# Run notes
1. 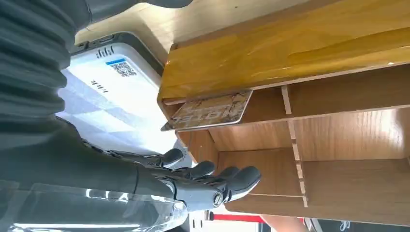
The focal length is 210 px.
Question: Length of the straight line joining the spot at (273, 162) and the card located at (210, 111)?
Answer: I get 135mm.

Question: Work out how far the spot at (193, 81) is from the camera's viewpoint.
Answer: Its depth is about 167mm.

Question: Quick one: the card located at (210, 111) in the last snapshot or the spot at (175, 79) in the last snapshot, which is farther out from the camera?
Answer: The more distant is the spot at (175, 79) in the last snapshot.

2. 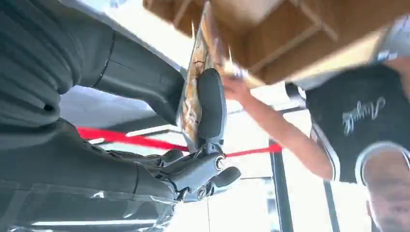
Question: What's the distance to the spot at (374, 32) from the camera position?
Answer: 169mm.

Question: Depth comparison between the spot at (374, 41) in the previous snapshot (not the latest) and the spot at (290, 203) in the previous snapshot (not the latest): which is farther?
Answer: The farther one is the spot at (290, 203) in the previous snapshot (not the latest).

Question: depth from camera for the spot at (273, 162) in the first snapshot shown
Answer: 234mm, roughly.

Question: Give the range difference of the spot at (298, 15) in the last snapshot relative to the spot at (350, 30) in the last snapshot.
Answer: The gap is 30mm.

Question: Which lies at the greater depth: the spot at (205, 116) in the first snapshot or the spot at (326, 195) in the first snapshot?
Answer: The spot at (326, 195) in the first snapshot is the farther one.

